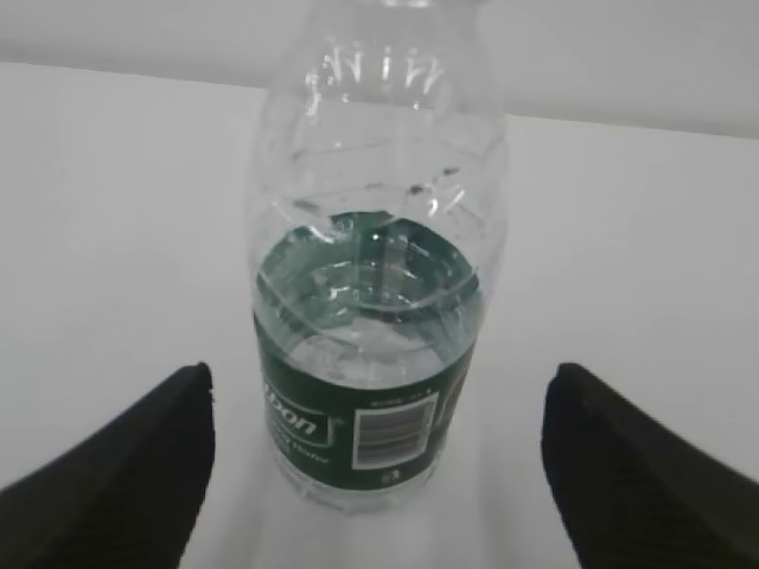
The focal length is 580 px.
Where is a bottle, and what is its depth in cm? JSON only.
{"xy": [396, 64], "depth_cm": 36.2}
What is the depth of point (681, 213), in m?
0.306
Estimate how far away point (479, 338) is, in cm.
23.7
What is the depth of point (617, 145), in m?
0.350
